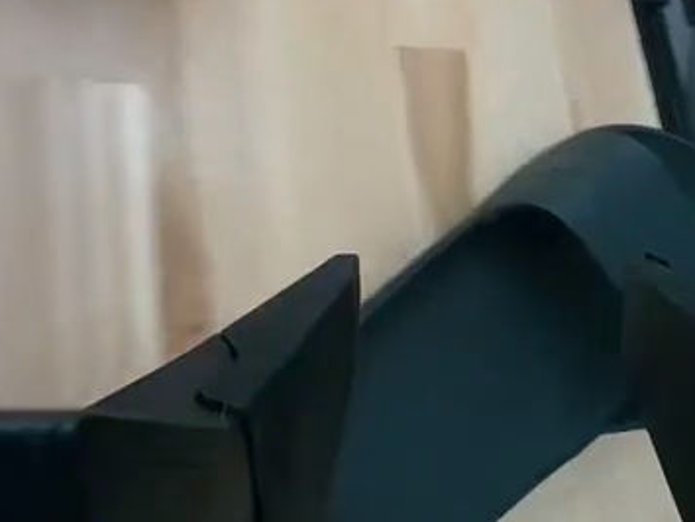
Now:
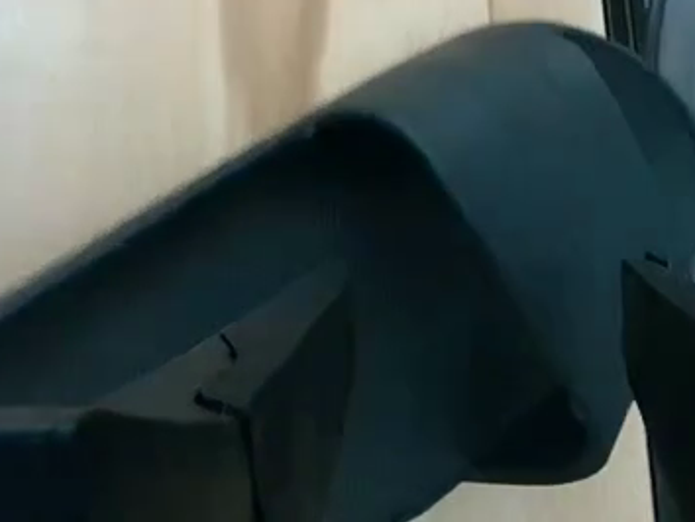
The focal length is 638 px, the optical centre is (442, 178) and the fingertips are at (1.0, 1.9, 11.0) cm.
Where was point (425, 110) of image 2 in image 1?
[561, 201]
